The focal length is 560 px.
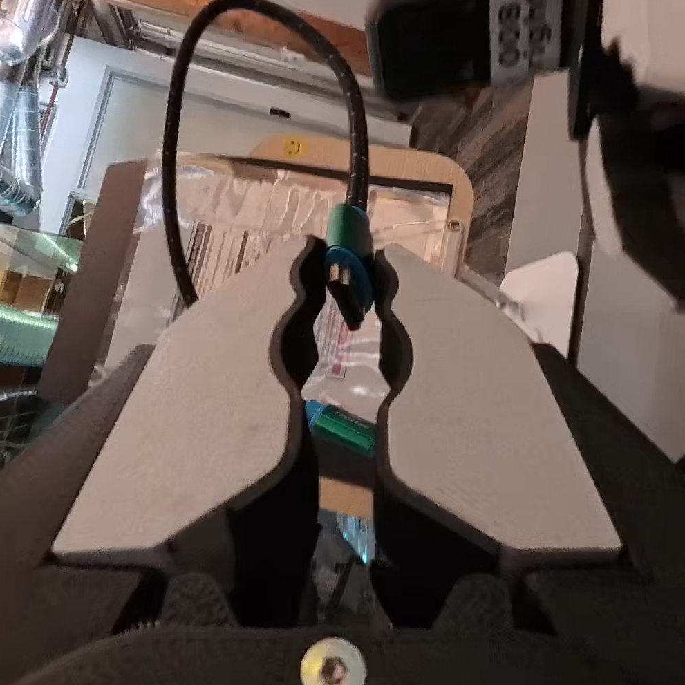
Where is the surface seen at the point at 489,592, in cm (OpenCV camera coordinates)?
(1.6, 2.6, 6.2)

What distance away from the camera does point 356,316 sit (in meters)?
0.13

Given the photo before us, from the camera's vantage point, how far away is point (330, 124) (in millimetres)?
4229

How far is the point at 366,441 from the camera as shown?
0.45 m

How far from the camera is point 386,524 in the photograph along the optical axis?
0.08 metres

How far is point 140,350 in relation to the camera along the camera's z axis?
0.10 m

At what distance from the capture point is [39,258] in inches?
143.61

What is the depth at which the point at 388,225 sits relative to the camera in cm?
51.9

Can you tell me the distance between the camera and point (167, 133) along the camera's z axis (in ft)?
0.67

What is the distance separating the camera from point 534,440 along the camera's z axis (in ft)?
0.26

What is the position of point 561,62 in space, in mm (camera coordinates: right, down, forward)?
(93, -120, 223)
